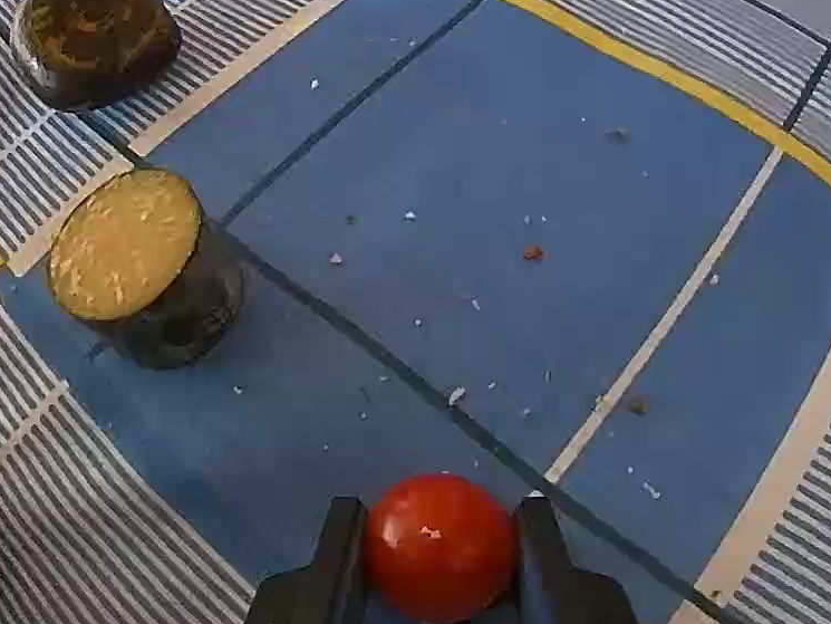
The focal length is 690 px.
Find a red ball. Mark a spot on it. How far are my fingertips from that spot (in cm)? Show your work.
Where the fingertips would meet: pixel (444, 523), depth ~ 12.9 cm
Red ball: pixel (437, 534), depth ~ 10.7 cm
Ahead = object depth - fingertip depth = 10.7 - 12.9 = -2.2 cm
Right of the fingertips ~ -0.1 cm
Down from the fingertips ~ -0.5 cm
Distance = sqrt(ahead**2 + right**2 + down**2) = sqrt((-2.2)**2 + (-0.1)**2 + (-0.5)**2) = 2.3 cm
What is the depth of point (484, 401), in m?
0.137
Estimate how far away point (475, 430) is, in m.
0.134
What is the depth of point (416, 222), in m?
0.154
